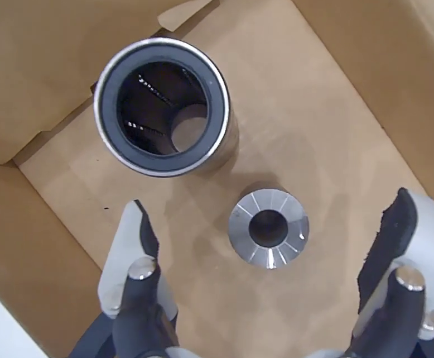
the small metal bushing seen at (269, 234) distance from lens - 119 millimetres
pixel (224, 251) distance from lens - 170 millimetres
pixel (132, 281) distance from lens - 85 millimetres
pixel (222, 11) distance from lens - 160 millimetres
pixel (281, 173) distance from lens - 161 millimetres
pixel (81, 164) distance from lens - 182 millimetres
